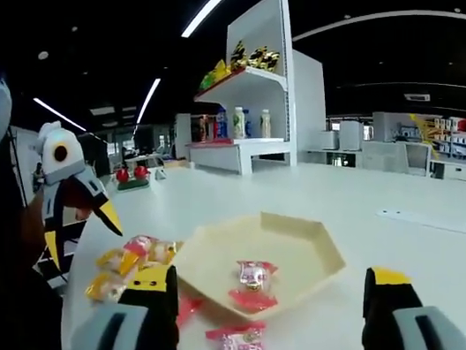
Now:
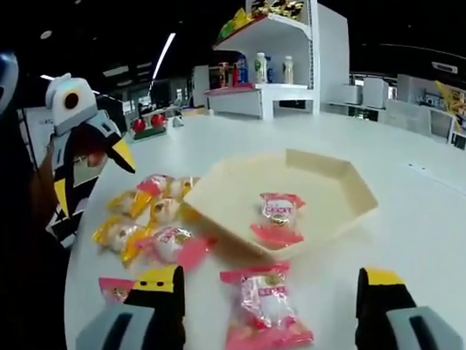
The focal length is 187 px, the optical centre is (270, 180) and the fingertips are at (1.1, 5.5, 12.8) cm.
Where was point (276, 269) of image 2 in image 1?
[253, 328]
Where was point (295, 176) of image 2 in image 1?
[270, 239]
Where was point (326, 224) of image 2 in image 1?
[299, 286]
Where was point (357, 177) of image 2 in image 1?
[328, 238]
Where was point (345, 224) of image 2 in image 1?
[318, 283]
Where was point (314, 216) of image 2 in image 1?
[288, 279]
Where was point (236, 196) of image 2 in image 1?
[216, 261]
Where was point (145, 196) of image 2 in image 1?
[132, 256]
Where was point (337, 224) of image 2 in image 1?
[310, 283]
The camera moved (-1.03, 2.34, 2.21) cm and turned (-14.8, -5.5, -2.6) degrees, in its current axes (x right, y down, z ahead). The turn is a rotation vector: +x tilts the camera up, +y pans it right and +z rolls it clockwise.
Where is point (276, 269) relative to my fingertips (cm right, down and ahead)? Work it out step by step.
Same point in image 1: (253, 328)
Lens distortion: too large to triangulate
Depth ≈ 12.2 cm
Right of the camera ≈ 0.4 cm
Down from the camera ≈ 6.3 cm
From the fingertips = (right, down, depth) - fingertips = (0.4, 6.3, 12.2) - (1.1, 5.5, 12.8) = (-0.7, 0.8, -0.6) cm
Is that point where the fingertips would close? yes
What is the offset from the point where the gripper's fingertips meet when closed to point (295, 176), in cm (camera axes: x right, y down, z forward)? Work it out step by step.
Same point in image 1: (270, 239)
Lens distortion: too large to triangulate
Depth ≈ 27.2 cm
Right of the camera = (x - centre x) * depth / focal length = (295 - 270) * 27.2 / 187 = 3.6 cm
Down from the camera = (y - centre y) * depth / focal length = (176 - 180) * 27.2 / 187 = -0.6 cm
From the fingertips = (right, down, depth) - fingertips = (3.6, -0.6, 27.2) - (1.1, 5.5, 12.8) = (2.5, -6.1, 14.4) cm
Is that point where the fingertips would close? no
